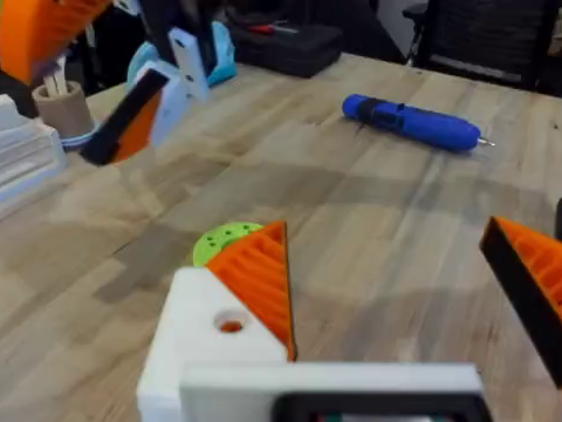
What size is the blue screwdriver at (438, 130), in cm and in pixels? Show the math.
Real size ≈ 22.8 cm
Edge pixels: (342, 107), (493, 143)
Size in pixels = √((493 - 342)² + (143 - 107)²) = 155 px
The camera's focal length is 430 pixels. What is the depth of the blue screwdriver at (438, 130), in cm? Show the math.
Depth = focal length × real size / size in pixels = 430 × 22.8 / 155 = 63.3 cm
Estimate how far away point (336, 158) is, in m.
0.578
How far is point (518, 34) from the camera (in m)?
1.477
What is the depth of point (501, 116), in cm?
72.2
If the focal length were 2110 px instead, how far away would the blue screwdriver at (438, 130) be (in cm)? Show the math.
Depth = focal length × real size / size in pixels = 2110 × 22.8 / 155 = 310.4 cm
